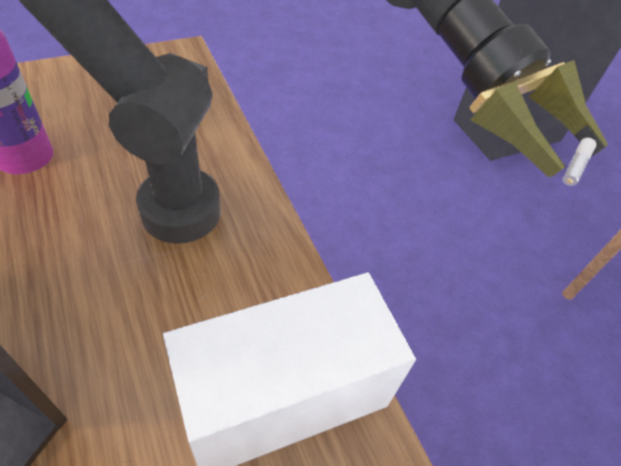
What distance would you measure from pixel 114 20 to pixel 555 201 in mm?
1448

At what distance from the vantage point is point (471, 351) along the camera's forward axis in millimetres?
1175

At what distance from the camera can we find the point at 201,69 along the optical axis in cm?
62.8

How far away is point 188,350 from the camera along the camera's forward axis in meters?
0.335

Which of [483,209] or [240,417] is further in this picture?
[483,209]

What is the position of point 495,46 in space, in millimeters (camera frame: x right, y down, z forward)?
(134, -136, 363)

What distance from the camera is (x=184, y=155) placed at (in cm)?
44.0

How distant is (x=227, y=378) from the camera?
0.325m

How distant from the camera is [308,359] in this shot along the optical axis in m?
0.338

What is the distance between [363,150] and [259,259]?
1.129 meters

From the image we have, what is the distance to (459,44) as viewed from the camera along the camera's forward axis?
388mm

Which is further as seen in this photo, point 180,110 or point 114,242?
point 114,242

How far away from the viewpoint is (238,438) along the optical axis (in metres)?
0.331

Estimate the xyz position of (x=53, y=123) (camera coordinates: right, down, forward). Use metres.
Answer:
(-0.307, -0.131, 0.598)

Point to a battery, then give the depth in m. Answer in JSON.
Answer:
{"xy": [578, 162], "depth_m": 0.357}

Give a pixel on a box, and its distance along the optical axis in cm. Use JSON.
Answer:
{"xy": [286, 370], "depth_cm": 33.2}

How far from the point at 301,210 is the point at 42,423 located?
41.53 inches

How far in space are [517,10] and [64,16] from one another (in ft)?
4.270

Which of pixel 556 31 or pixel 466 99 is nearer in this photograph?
pixel 556 31
